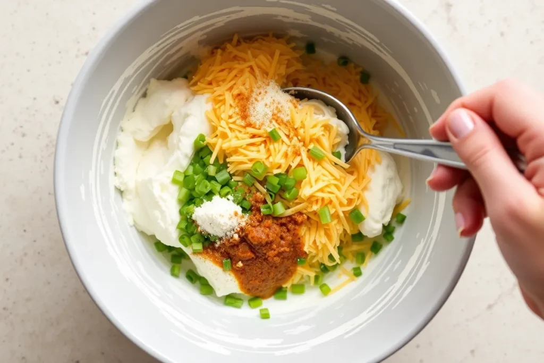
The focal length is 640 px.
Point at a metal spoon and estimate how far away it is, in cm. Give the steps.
Position in the image: (392, 144)
Edges: (282, 89), (523, 170)
Size in the image = √((523 - 282)² + (170 - 89)²) = 254 px
Actual size ≈ 14.5 cm
Depth = focal length × actual size / size in the image = 640 × 14.5 / 254 = 36.5 cm
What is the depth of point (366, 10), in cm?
37.8
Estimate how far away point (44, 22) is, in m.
0.435
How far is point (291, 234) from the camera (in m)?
0.413
